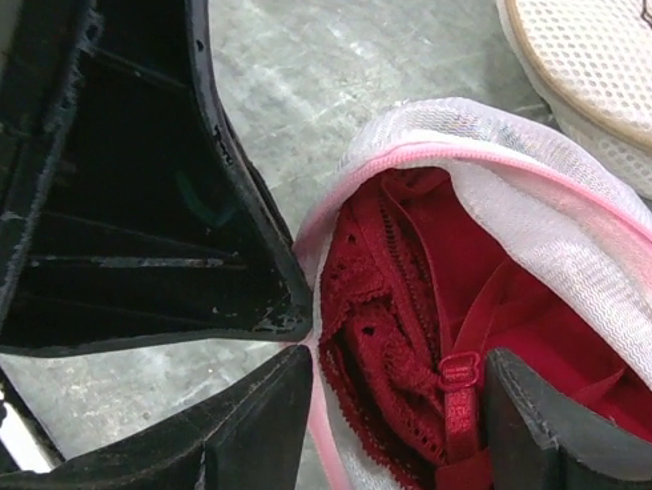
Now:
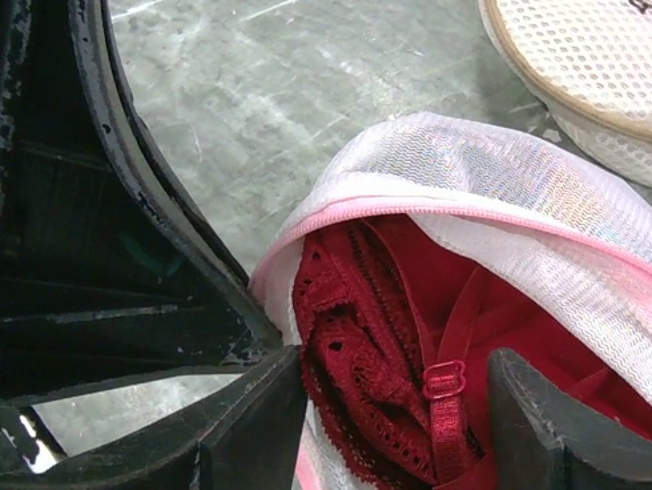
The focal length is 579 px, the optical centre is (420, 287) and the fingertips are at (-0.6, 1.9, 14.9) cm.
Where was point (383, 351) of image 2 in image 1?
[410, 340]
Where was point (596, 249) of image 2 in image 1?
[630, 234]
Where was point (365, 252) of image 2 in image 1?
[397, 236]
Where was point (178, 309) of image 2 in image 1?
[223, 265]
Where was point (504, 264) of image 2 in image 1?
[530, 252]
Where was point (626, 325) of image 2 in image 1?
[647, 322]
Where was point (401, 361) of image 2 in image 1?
[424, 350]
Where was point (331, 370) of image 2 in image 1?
[363, 354]
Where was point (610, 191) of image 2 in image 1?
[623, 190]
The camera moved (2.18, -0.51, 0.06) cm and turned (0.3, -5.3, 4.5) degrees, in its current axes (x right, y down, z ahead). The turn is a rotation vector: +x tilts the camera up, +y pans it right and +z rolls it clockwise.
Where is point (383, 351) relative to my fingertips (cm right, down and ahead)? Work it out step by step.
Same point in image 1: (410, 340)
Lens distortion: small
With the camera's turn undone = (410, 340) rotated by (-0.3, 5.3, -4.5) degrees = (468, 342)
Shift in x = 468 - 383 = 85 px
Pixels from centre = 468 - 420 = 48 px
Depth = (focal length * move right - pixels from centre * move ahead) / shift = (579 * 2.18 - 48 * 0.06) / 85 = (1262.22 - 2.88) / 85 = 1259.34 / 85 = 14.8 cm
Right of the camera = (x - centre x) * depth / focal length = (383 - 420) * 14.8 / 579 = -0.9 cm
Down from the camera = (y - centre y) * depth / focal length = (351 - 287) * 14.8 / 579 = 1.6 cm
Offset = (right, down, depth) - fingertips = (-0.9, 1.6, 14.8) - (-0.6, 1.9, 14.9) = (-0.3, -0.3, -0.1) cm
Between the fingers? yes
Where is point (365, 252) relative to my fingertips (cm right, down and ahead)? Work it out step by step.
Same point in image 1: (397, 236)
Lens distortion: small
With the camera's turn undone = (397, 236) rotated by (-0.3, 5.3, -4.5) degrees = (447, 239)
Shift in x = 447 - 365 = 82 px
Pixels from centre = 447 - 420 = 27 px
Depth = (focal length * move right - pixels from centre * move ahead) / shift = (579 * 2.18 - 27 * 0.06) / 82 = (1262.22 - 1.62) / 82 = 1260.6 / 82 = 15.4 cm
Right of the camera = (x - centre x) * depth / focal length = (365 - 420) * 15.4 / 579 = -1.5 cm
Down from the camera = (y - centre y) * depth / focal length = (252 - 287) * 15.4 / 579 = -0.9 cm
Offset = (right, down, depth) - fingertips = (-1.5, -0.9, 15.4) - (-0.6, 1.9, 14.9) = (-0.9, -2.8, 0.5) cm
Between the fingers? no
